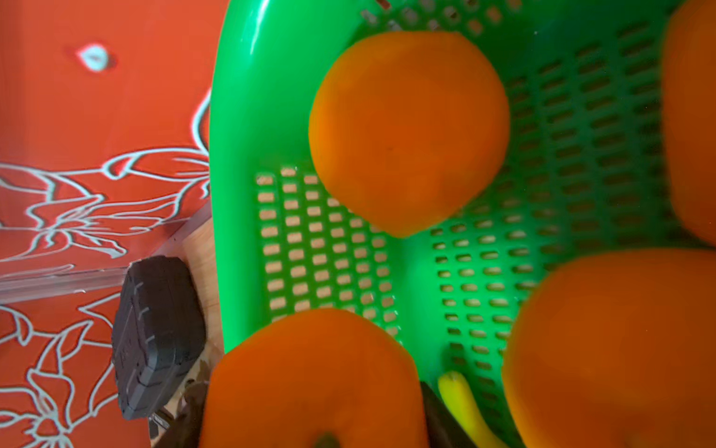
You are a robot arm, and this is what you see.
Q: Which object, the surface at (519, 239) or the surface at (410, 111), has more distance to the camera?
(A) the surface at (519, 239)
(B) the surface at (410, 111)
A: A
Q: Judging from the image, how far is the green basket seen at (255, 91) from the surface at (96, 93)?
(A) 3.7 cm
(B) 7.3 cm
(C) 28.4 cm
(D) 14.4 cm
A: D
Q: Less than 7.8 cm from the camera: is that where the green basket seen at (255, 91) is?
(A) Yes
(B) No
A: B
Q: How far from the camera would you say the surface at (91, 194) is?
(A) 30.5 cm
(B) 16.5 cm
(C) 104.4 cm
(D) 56.4 cm
A: A
Q: Relative to the camera, is the surface at (125, 255) nearer than the surface at (628, 306)?
(A) Yes
(B) No
A: B
Q: Check: the surface at (310, 408) nearer than 5 cm to camera?
(A) No
(B) Yes
A: A
